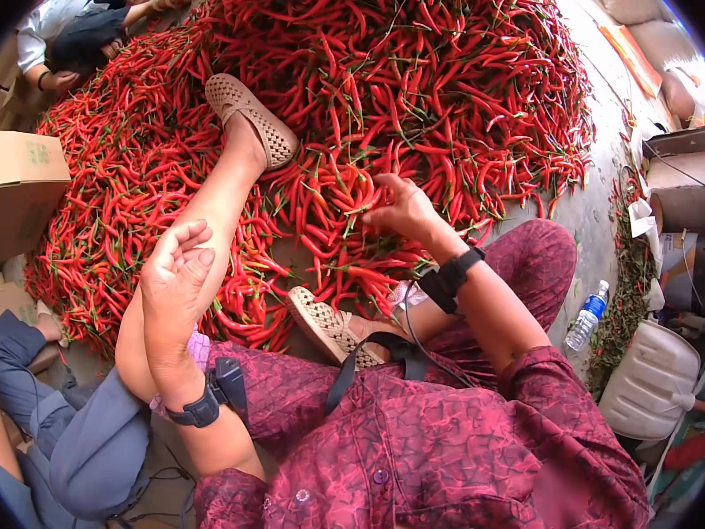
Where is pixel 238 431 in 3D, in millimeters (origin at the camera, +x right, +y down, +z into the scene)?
(-143, 208, 271)

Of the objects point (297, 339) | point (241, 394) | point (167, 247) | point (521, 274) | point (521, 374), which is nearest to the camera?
point (167, 247)

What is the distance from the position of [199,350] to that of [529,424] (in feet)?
1.223

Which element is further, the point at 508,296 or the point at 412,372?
the point at 412,372

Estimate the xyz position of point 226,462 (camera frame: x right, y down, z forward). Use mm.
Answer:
(-153, 240, 238)

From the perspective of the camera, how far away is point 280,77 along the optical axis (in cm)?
43.7

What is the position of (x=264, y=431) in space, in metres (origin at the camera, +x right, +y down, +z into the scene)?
(-0.130, 0.245, 0.329)

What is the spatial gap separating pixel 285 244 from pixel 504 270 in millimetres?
381

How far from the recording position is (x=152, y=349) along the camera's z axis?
19.2 centimetres

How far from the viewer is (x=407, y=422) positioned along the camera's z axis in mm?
198

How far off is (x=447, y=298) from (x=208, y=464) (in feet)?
1.285

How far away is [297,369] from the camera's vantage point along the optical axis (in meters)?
0.385

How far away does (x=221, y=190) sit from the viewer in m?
0.366

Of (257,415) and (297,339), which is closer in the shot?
(257,415)

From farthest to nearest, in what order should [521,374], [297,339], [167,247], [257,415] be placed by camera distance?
[297,339] > [257,415] > [521,374] > [167,247]

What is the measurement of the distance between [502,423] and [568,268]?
29.3cm

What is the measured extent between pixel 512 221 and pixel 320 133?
1.420 ft

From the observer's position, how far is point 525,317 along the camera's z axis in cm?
27.3

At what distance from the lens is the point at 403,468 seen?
159 mm

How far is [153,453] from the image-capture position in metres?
0.481

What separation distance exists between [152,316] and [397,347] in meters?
0.377

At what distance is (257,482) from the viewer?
21.9cm

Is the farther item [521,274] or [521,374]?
[521,274]
